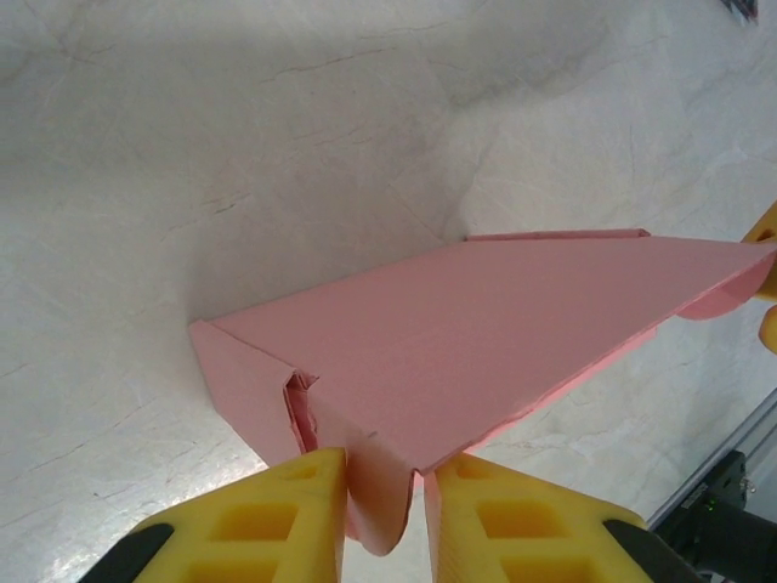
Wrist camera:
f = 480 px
how far forward must the claw go to be level with the pink paper box @ column 397, row 363
I need it in cm.
=> ~2.4 cm.
alignment move for the pink paper box @ column 397, row 363 (cm)?
=> Right 0.3 cm / up 0.9 cm.
